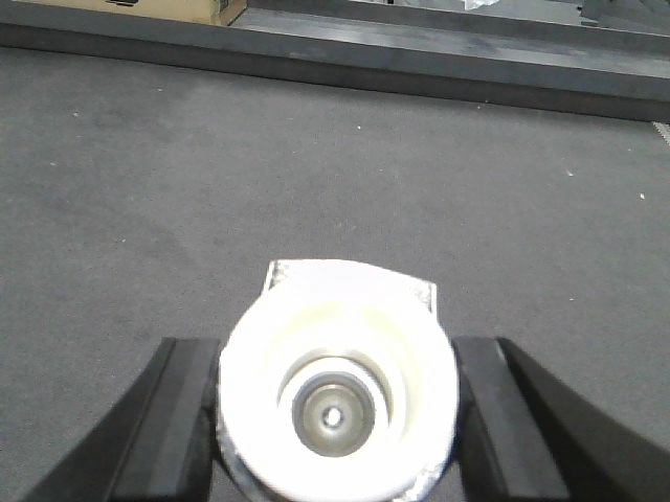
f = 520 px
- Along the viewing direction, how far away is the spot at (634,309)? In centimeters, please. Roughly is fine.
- 57 cm
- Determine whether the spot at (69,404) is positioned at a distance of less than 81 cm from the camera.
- yes
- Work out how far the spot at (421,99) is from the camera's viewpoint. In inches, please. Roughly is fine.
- 35 in
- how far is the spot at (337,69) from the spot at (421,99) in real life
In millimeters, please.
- 151 mm
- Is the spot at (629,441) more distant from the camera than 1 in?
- yes
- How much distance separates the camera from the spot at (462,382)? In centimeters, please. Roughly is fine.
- 10 cm
